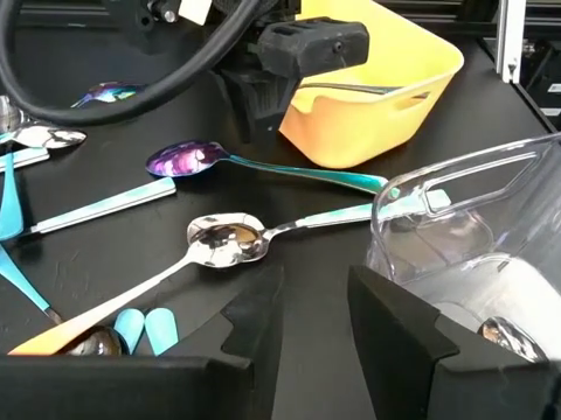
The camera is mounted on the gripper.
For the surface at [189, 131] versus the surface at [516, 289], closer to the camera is the surface at [516, 289].
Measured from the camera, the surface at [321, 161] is 31.6 cm away.
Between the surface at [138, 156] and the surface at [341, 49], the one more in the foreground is the surface at [341, 49].
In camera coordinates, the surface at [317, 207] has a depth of 29.5 cm.
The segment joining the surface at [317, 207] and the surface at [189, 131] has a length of 14.1 cm.
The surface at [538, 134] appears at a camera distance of 37.0 cm.
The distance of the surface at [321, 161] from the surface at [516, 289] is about 16.8 cm.
